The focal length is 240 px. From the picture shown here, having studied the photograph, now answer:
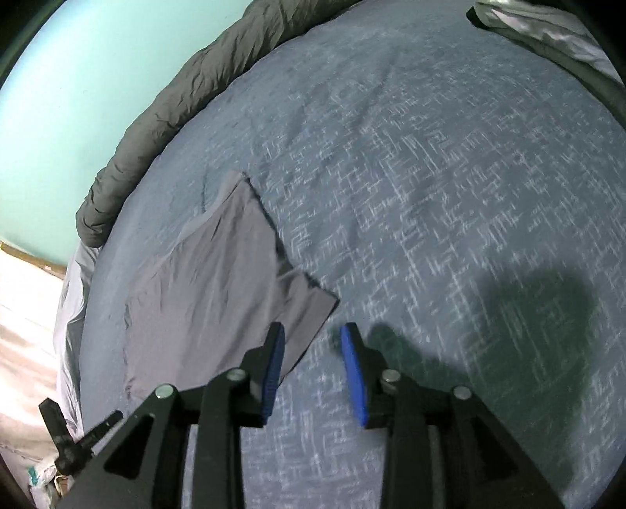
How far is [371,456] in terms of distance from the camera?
116mm

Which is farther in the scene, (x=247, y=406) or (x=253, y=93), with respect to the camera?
(x=253, y=93)

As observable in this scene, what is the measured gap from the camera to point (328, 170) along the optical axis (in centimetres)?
21.1

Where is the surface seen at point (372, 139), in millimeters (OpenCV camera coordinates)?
(52, -119, 197)

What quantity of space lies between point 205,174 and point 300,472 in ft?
1.435

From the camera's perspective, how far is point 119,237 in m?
0.696

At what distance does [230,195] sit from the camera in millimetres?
281

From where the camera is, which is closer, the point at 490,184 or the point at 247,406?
the point at 247,406

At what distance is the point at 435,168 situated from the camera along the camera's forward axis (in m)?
0.155

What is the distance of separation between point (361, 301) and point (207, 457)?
0.129m

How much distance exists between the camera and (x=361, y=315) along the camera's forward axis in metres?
0.152

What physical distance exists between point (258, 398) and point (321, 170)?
19.9 centimetres

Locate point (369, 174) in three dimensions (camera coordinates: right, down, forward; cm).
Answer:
(4.4, -7.8, 18.5)

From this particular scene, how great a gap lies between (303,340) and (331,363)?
0.089 feet

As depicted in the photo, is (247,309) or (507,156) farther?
(247,309)

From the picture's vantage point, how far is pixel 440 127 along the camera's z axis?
6.38 inches

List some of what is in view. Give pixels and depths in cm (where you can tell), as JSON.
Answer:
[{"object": "pale pillow", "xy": [555, 31]}, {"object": "turquoise wall", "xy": [78, 78]}, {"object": "rolled dark grey duvet", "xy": [164, 117], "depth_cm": 62.5}, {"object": "blue patterned bedsheet", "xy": [430, 195], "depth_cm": 15.1}, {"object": "grey garment", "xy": [219, 282], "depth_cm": 23.7}]

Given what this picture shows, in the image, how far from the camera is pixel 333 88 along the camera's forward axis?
26.6cm
